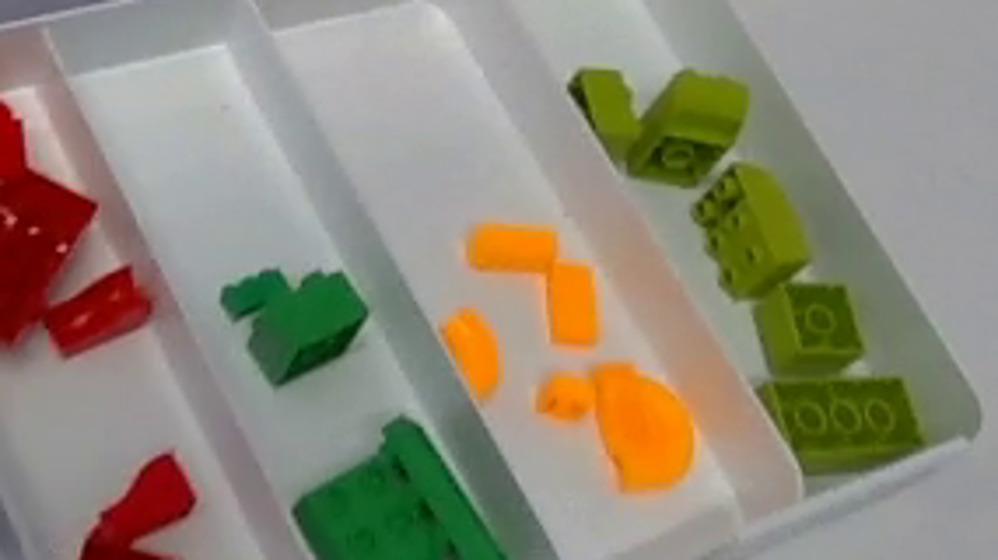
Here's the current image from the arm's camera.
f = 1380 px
> Any idea how wide the lime green brick at pixel 807,320 is?
approximately 4.0 centimeters
> Work out which of the lime green brick at pixel 807,320 and the red lego at pixel 15,250 is closer to the camera.
the red lego
> Find the distance between the white tray at pixel 309,117 and the camera.
approximately 51.2 centimeters
